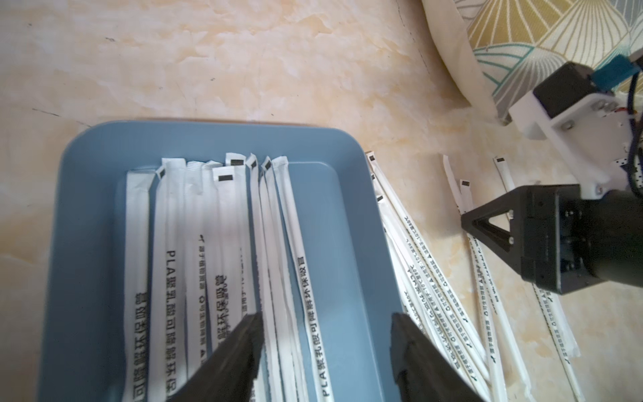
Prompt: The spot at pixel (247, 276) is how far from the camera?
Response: From the viewpoint of this photo, the spot at pixel (247, 276) is 15.9 cm away.

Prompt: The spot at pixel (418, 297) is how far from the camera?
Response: From the viewpoint of this photo, the spot at pixel (418, 297) is 20.6 cm away.

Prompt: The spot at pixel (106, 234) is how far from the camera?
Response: From the viewpoint of this photo, the spot at pixel (106, 234) is 13.5 cm away.

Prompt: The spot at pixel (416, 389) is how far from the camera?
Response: From the viewpoint of this photo, the spot at pixel (416, 389) is 6.9 cm away.

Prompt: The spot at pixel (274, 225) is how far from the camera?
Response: From the viewpoint of this photo, the spot at pixel (274, 225) is 17.4 cm away.

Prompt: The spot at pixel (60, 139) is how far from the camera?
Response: From the viewpoint of this photo, the spot at pixel (60, 139) is 14.8 cm away.

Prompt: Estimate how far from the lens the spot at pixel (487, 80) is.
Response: The range from the camera to the spot at pixel (487, 80) is 21.2 cm.

